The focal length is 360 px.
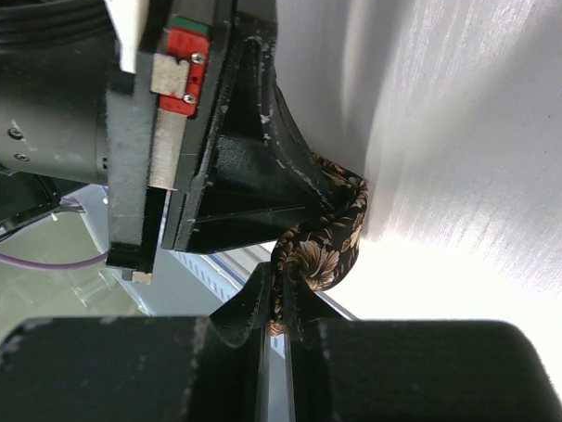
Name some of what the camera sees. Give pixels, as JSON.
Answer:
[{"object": "coiled tie", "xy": [328, 252]}]

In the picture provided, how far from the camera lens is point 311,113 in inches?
7.21

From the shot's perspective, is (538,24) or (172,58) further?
(538,24)

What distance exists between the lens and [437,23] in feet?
0.384

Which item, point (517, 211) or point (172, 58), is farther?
point (517, 211)

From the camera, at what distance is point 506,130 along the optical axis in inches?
4.69

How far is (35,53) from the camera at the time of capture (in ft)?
0.296

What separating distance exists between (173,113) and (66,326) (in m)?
0.062

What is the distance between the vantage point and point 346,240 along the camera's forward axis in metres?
0.162

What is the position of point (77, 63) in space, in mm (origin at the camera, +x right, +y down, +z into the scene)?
(-56, -40, 93)

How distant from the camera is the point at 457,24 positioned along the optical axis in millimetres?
113

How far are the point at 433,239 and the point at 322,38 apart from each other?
10.8 centimetres

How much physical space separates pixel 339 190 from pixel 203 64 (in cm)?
10.8

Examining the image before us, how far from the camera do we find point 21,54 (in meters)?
0.090

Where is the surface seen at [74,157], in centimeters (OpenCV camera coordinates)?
(-6.4, -1.7, 10.6)

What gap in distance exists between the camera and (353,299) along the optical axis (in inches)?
9.76

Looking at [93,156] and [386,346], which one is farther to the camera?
[93,156]

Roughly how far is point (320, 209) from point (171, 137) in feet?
0.290
